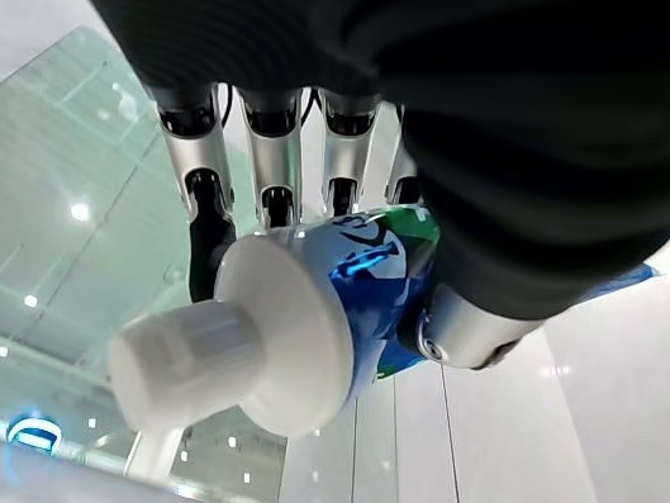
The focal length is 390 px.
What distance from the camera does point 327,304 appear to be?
0.090 meters

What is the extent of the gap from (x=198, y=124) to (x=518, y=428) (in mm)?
1106

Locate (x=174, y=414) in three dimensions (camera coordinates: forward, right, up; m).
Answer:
(0.079, -0.033, -0.034)

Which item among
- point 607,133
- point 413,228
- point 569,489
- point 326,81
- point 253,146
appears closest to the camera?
point 607,133

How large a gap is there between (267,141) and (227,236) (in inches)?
1.49

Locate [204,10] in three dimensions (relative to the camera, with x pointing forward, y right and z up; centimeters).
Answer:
(6.4, -2.0, 3.6)

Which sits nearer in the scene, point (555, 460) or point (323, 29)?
point (323, 29)

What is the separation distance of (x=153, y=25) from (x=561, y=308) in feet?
0.301

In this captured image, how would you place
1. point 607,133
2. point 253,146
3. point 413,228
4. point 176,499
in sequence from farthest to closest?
point 176,499
point 253,146
point 413,228
point 607,133

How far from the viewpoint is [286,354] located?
0.094 metres

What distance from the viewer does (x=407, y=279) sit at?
10.6 centimetres

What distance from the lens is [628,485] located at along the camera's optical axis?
959 mm

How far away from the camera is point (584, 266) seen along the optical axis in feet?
0.209

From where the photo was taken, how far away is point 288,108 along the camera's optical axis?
0.128 metres

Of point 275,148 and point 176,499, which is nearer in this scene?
point 275,148

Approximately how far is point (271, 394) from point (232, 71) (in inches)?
2.88

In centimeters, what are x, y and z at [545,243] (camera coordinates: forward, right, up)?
(6.1, 3.2, 0.1)

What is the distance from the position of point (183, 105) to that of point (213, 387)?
7.4 cm

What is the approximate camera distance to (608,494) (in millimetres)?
984

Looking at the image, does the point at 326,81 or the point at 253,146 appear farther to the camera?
the point at 253,146

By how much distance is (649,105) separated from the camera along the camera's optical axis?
4.4cm

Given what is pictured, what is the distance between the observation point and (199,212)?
0.146m

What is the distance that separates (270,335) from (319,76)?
59 mm
